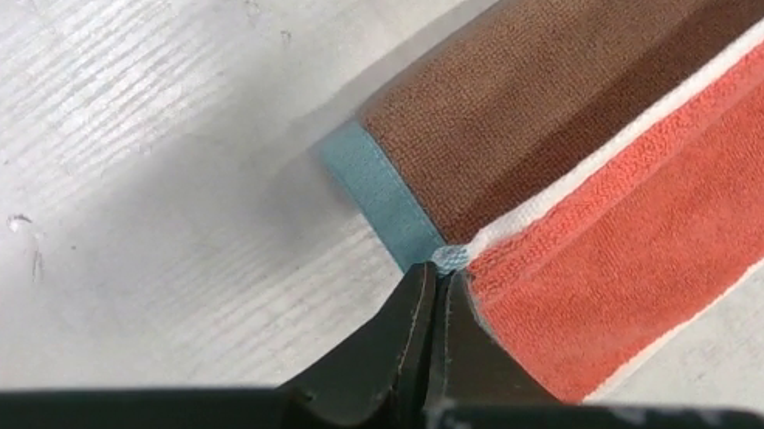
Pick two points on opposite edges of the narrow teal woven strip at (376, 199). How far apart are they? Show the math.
Physical span ≈ 1.5 cm
Edge pixels: (362, 210), (402, 180)
Apparent span = √((402 - 362)² + (210 - 180)²) = 50 px
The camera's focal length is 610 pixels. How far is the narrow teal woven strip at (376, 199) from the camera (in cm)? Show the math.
Distance from the camera = focal length × physical span / apparent span = 610 × 1.5 / 50 = 18.3 cm
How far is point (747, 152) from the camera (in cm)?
21.7
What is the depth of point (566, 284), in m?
0.207
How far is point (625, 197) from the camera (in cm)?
20.0
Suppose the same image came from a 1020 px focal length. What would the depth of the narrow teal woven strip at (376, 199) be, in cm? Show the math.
Distance from the camera = focal length × physical span / apparent span = 1020 × 1.5 / 50 = 30.6 cm
